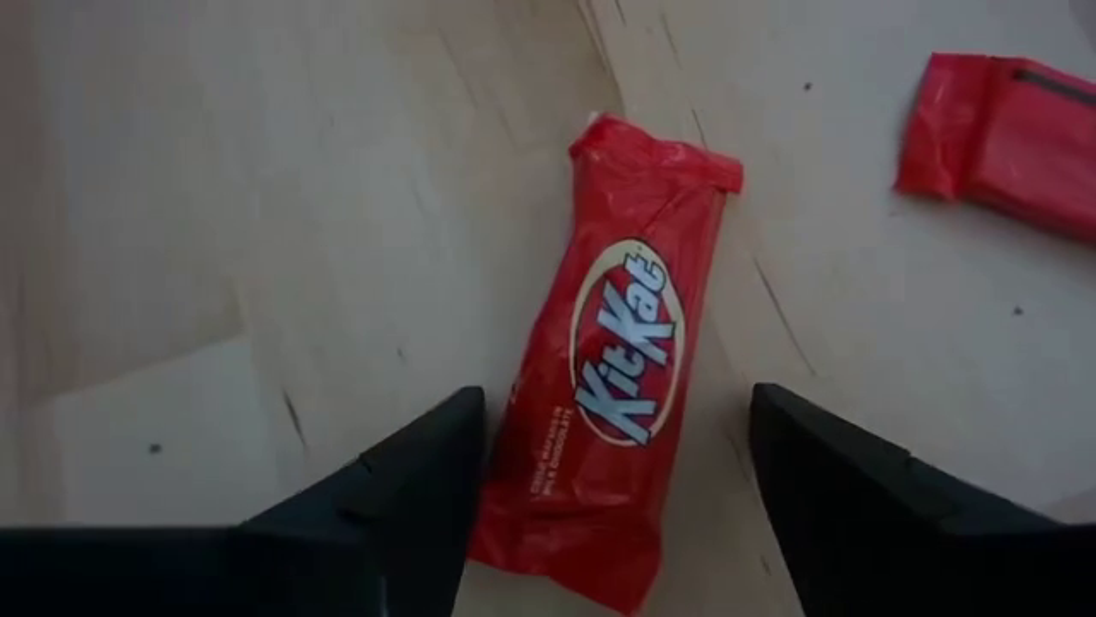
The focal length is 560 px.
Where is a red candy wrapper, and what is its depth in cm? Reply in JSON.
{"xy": [572, 497], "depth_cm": 9.4}
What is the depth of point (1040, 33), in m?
0.125
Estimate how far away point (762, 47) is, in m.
0.125
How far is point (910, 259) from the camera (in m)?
0.114
